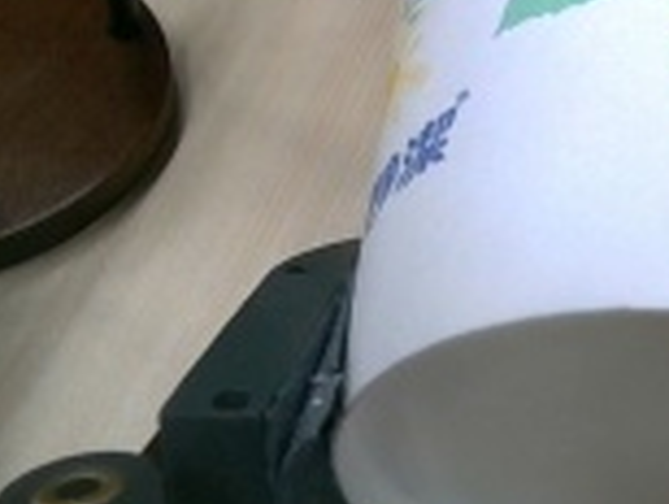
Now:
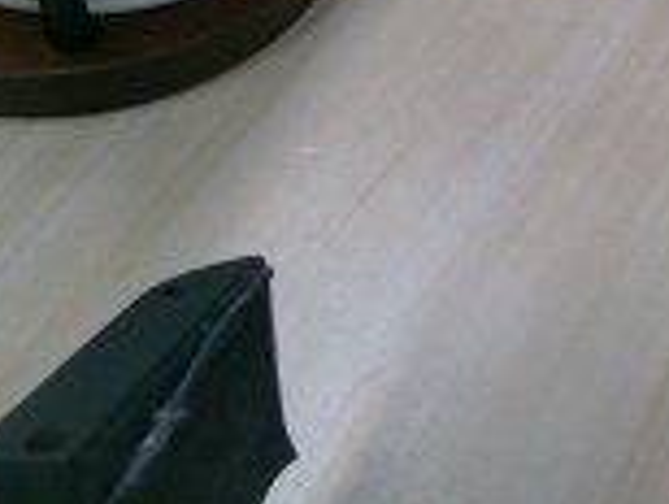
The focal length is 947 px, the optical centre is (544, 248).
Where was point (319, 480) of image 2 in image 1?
out of view
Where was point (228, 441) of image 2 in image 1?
on the gripper
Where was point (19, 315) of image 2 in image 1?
out of view
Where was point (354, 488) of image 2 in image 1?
out of view
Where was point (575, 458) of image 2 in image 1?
out of view
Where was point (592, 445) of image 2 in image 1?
out of view
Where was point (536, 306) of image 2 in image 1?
out of view
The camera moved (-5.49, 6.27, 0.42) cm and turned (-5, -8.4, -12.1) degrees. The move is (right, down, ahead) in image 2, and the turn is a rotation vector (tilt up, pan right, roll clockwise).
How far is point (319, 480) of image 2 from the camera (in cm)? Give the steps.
Match in image 1: out of view, so can't triangulate
Depth ≈ 13.5 cm
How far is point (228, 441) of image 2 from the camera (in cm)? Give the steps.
Match in image 1: it moves with the camera, so can't triangulate
Depth ≈ 8.6 cm
